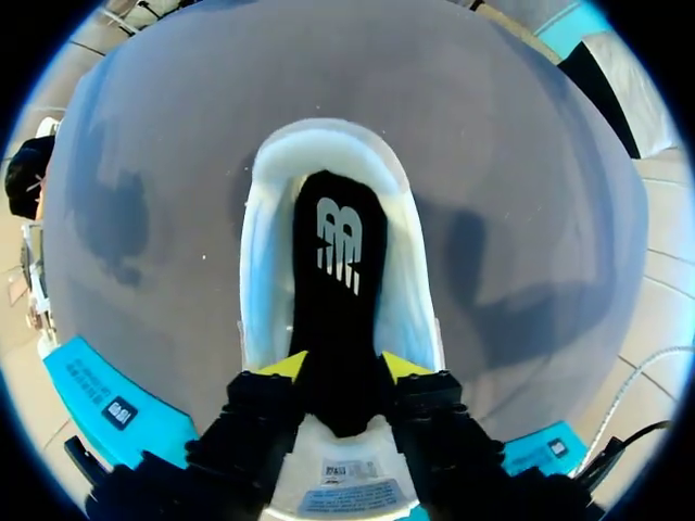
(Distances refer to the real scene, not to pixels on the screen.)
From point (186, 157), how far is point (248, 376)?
203 mm

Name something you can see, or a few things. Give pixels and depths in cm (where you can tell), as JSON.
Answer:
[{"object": "insole", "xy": [338, 262], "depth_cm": 14.0}, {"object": "shoe", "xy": [265, 272]}]

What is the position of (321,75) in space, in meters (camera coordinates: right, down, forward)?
(-0.021, -0.169, 0.151)

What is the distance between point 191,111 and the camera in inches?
6.02

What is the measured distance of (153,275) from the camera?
0.18 metres

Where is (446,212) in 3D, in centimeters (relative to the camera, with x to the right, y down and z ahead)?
(8.4, -4.5, 17.5)

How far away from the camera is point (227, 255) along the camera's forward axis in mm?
181

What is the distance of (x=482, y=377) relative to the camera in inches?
8.17

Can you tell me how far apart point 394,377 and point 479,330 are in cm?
15.6

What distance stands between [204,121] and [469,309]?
31.1 centimetres

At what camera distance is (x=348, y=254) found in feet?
0.45

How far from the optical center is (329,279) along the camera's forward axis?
143mm

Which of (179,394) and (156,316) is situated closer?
(156,316)

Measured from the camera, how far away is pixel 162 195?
0.17 meters

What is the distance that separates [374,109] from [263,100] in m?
0.10

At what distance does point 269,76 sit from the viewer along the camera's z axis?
14.9 centimetres

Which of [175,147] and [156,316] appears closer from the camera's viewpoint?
[175,147]

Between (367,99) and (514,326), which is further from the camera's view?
(514,326)
